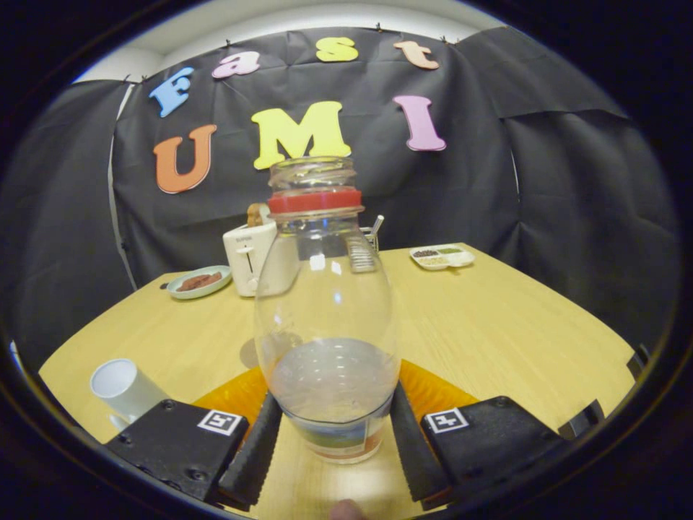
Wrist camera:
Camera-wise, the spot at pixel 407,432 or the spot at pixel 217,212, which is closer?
the spot at pixel 407,432

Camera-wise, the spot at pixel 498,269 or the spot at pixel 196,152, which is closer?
the spot at pixel 498,269

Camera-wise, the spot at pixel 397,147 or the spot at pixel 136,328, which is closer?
the spot at pixel 136,328

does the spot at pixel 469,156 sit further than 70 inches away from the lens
no

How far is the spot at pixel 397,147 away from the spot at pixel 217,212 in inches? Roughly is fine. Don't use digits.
twenty-seven inches

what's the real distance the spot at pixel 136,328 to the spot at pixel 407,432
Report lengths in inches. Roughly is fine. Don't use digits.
twenty-three inches

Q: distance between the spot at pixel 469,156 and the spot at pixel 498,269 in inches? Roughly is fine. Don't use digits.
twenty-one inches

